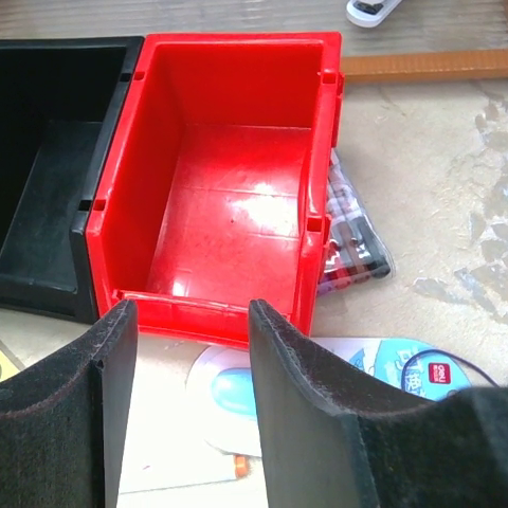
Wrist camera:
[request] Can you tell how far the black bin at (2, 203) is from the camera? Roughly is fine.
[reply] Approximately 341 millimetres
[request] From the wrist camera view, is the black bin on the gripper's left side? Answer yes or no.
[reply] Yes
